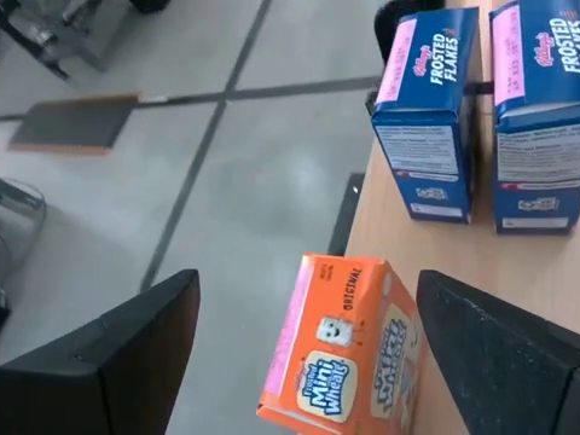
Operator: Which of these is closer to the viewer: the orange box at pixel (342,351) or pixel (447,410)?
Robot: the orange box at pixel (342,351)
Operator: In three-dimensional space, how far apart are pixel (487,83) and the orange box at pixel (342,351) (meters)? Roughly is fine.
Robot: 0.2 m
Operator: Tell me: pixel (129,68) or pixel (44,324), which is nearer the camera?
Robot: pixel (44,324)
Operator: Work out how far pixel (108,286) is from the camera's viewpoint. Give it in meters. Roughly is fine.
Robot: 1.9 m
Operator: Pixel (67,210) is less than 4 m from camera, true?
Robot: yes
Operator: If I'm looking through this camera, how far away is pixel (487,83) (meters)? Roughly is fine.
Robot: 0.2 m
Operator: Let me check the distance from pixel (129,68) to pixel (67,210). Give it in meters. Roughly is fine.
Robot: 1.2 m
